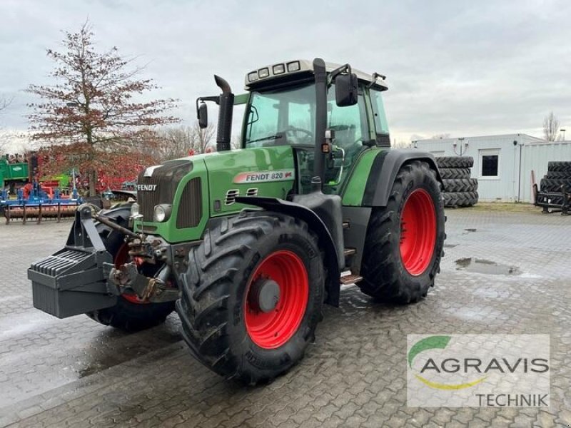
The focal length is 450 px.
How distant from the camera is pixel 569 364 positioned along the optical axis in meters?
3.54

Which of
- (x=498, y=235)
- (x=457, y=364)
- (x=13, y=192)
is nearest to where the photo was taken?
(x=457, y=364)

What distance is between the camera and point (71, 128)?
16141 millimetres

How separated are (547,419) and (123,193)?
14.2ft

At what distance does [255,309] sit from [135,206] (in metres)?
1.56

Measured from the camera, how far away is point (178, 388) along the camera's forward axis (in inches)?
132

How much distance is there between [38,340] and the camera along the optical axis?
448 cm

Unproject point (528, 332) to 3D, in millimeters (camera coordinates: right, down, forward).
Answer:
(2306, 1127, 4238)

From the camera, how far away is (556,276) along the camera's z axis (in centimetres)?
643

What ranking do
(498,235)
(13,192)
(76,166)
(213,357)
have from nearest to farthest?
(213,357) → (498,235) → (76,166) → (13,192)

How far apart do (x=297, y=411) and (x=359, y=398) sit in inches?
17.9

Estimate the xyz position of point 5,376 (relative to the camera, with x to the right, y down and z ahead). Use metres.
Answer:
(-2.31, 1.34, 3.68)

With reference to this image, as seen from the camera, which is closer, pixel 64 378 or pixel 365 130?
pixel 64 378

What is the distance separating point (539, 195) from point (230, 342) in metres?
16.4

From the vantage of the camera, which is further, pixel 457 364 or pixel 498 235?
pixel 498 235

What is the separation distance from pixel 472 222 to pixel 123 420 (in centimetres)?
1248

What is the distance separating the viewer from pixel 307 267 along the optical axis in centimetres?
360

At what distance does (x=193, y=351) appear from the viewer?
9.78 feet

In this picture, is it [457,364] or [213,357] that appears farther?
[457,364]

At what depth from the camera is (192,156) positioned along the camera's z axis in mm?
4066

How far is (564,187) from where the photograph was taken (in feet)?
50.8

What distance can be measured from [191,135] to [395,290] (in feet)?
115

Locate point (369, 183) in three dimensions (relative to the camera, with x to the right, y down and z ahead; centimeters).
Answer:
(87, -31, 461)
